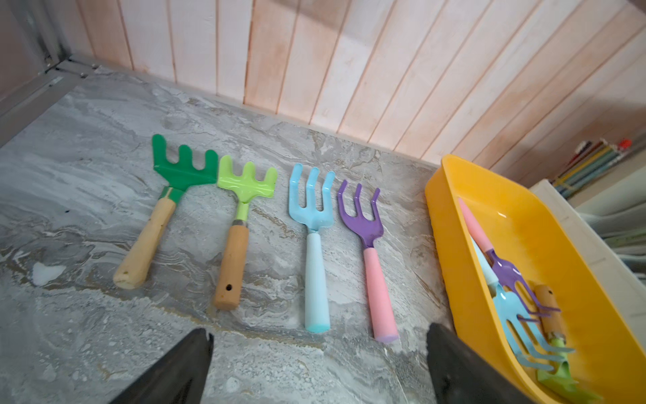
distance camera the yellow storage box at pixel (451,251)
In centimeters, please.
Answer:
31.3
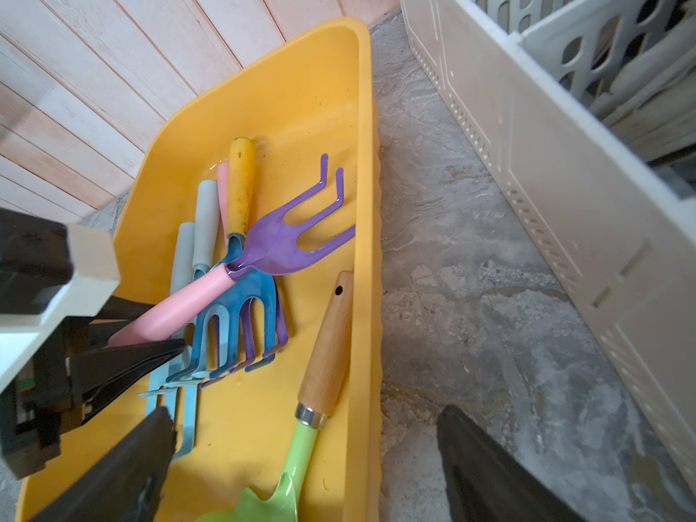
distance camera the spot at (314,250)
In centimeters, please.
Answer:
22.9
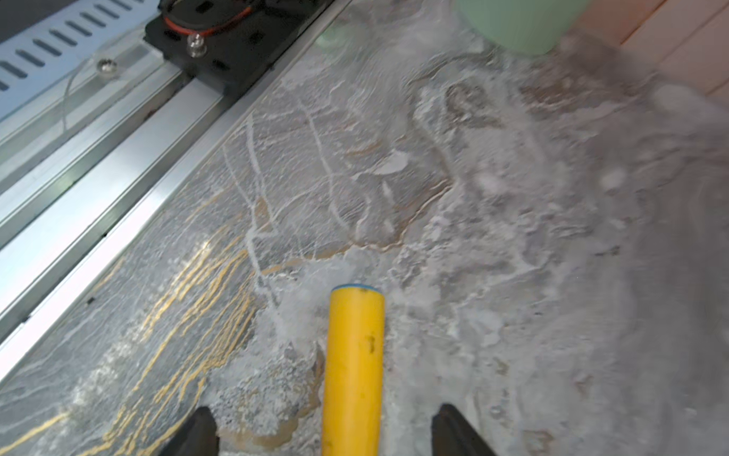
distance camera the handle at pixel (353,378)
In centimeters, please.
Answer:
14.0
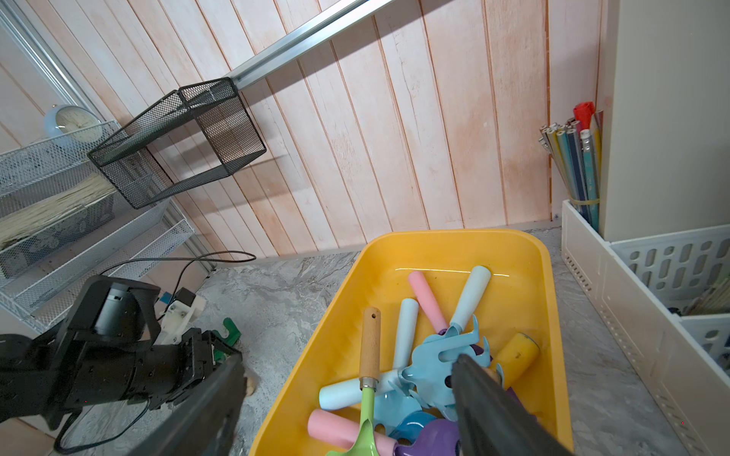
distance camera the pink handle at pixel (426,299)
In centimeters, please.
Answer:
36.2
